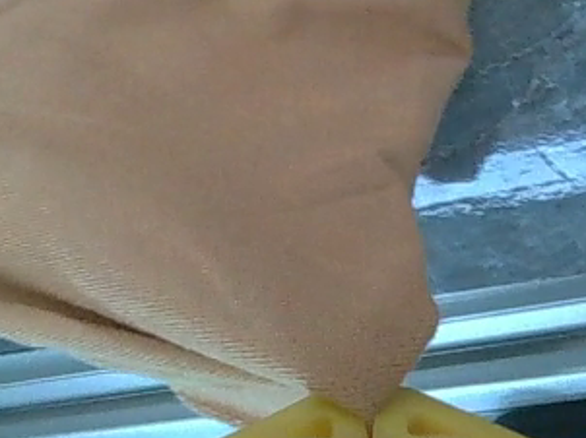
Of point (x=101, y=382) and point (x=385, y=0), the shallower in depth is point (x=385, y=0).
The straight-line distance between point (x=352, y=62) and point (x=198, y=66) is 0.031 metres.
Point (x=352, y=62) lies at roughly 0.154 metres from the camera.
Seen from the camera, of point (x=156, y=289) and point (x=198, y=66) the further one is point (x=198, y=66).
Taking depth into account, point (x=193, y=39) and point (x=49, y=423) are 0.143 metres apart.
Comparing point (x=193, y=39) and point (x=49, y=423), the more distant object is point (x=49, y=423).
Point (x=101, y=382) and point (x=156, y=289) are 0.136 metres apart.
